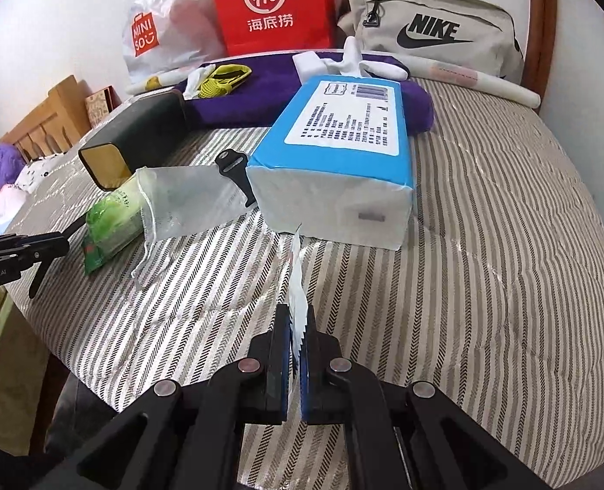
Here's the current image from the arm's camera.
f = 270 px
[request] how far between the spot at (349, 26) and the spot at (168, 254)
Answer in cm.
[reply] 50.6
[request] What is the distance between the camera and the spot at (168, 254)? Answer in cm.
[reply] 18.1
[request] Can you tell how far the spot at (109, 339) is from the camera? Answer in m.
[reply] 0.142
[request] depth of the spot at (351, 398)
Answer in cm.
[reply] 6.2
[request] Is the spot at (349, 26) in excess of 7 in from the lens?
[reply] yes
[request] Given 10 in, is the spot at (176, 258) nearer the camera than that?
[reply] yes
